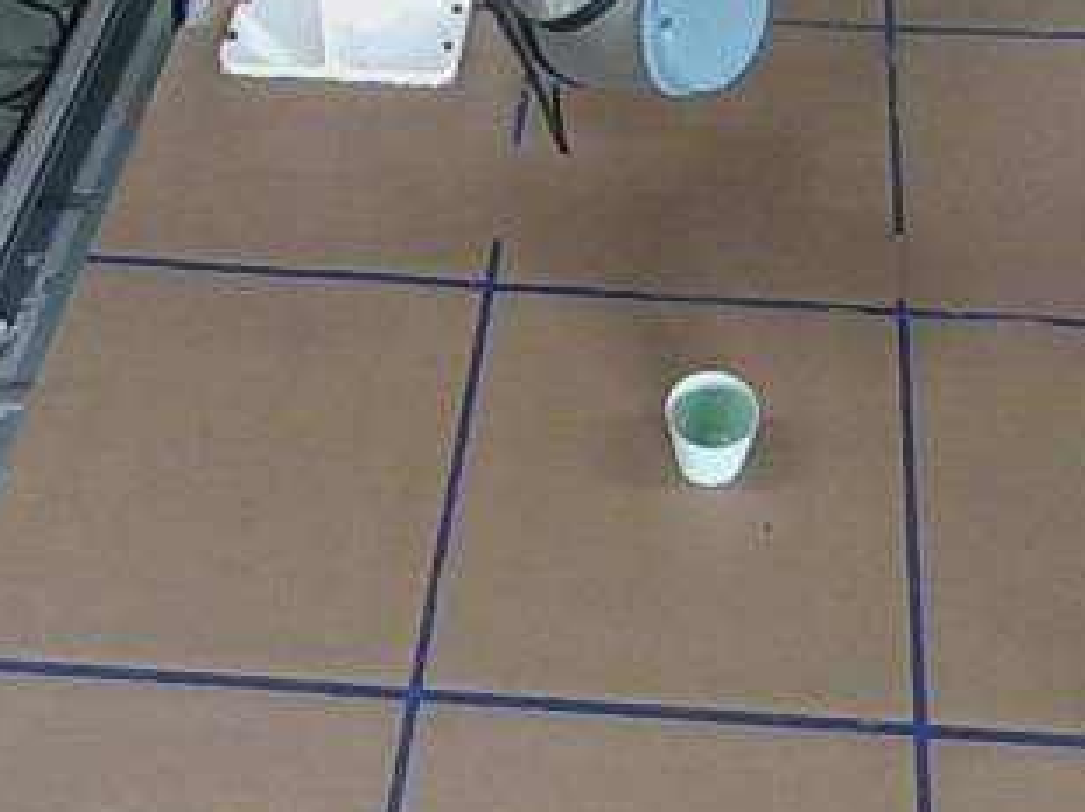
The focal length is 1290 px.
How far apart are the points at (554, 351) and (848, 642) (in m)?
0.379
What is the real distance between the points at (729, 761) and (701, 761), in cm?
2.1
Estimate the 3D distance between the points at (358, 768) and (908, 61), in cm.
93.0
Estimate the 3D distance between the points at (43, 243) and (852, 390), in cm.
174.9
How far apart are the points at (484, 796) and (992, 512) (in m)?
0.484
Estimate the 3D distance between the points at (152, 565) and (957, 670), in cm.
66.9
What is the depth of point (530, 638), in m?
1.047
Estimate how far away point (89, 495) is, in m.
1.120
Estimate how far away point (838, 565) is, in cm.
108.6
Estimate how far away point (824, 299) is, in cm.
124.1
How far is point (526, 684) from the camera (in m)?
1.026
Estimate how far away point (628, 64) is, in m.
0.835
